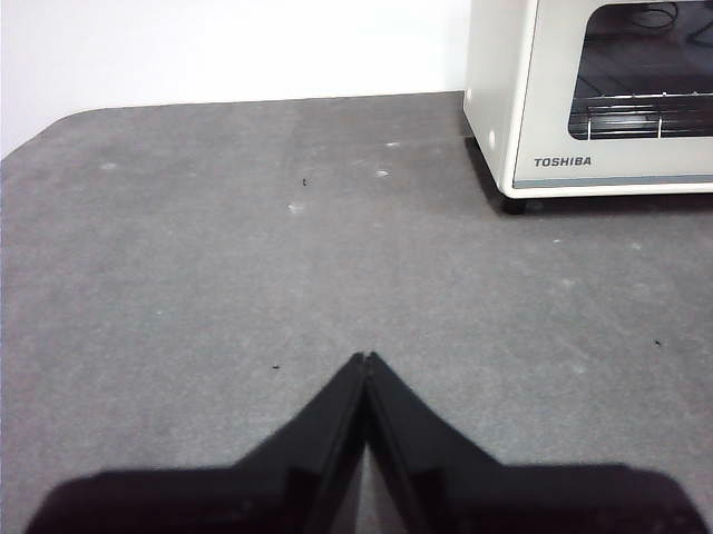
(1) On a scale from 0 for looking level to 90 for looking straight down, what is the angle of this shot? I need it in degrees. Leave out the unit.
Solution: 35
